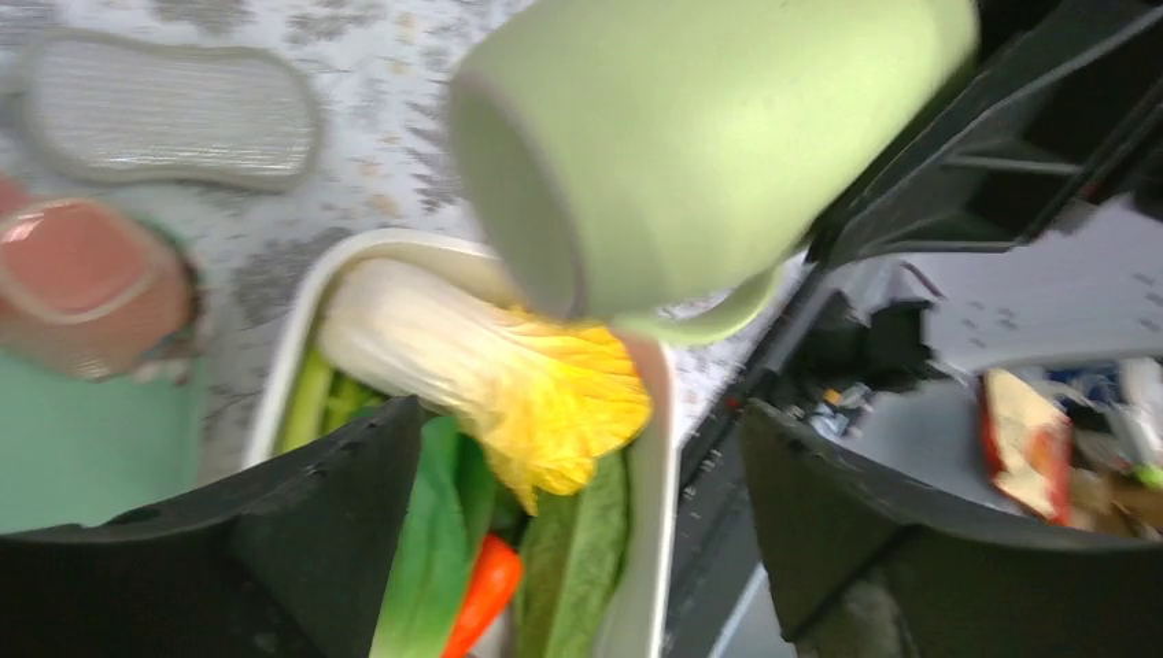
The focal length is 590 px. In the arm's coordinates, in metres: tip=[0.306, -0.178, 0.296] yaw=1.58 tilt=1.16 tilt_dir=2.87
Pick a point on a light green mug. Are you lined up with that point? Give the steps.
Light green mug: at (668, 124)
Where the gripper would land if lowered vertically: (349, 437)
Gap right in the image ≈ -0.016 m (measured in the arm's xy plane; from this camera angle, the point appears right of the landing spot)
Gap up in the image ≈ 0.046 m
Image right, in the arm's axes = (cos(yaw), sin(yaw)) = (cos(1.58), sin(1.58)) = (-0.009, 1.000)
Image up, in the arm's axes = (-sin(yaw), cos(yaw)) = (-1.000, -0.009)
Move = gap right · image right + gap up · image up = -0.016 · (-0.009, 1.000) + 0.046 · (-1.000, -0.009) = (-0.046, -0.016) m
Goal = tip + move = (0.306, -0.178) + (-0.046, -0.016) = (0.260, -0.194) m
Length of the move = √((-0.046)² + (-0.016)²) = 0.049 m
Lined up (within 0.02 m)? 0.049 ≥ 0.02, so no
